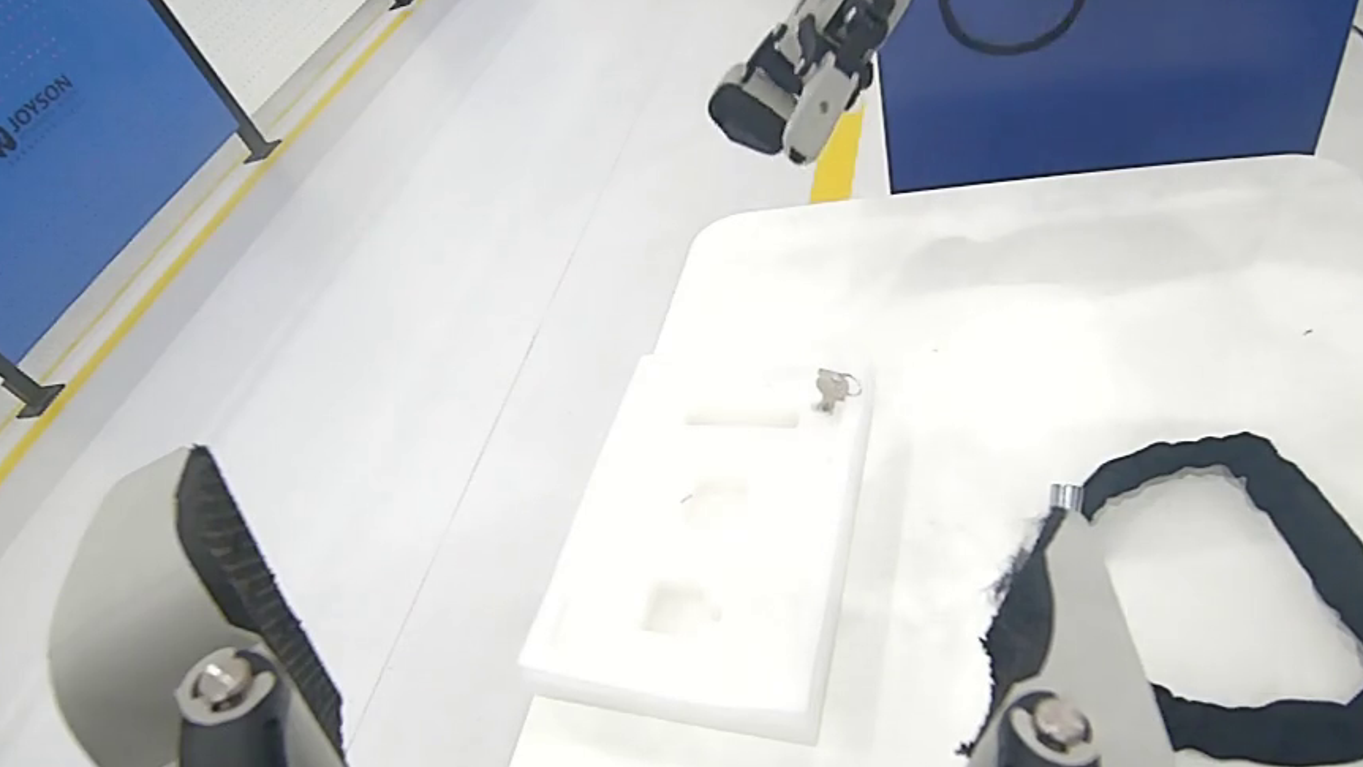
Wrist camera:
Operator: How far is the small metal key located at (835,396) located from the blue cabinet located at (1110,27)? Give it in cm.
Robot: 44.4 cm
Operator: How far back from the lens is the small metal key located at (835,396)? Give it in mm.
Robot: 589 mm
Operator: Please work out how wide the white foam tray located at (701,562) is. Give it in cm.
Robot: 20.5 cm
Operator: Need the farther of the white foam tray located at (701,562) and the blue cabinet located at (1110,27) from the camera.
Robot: The blue cabinet
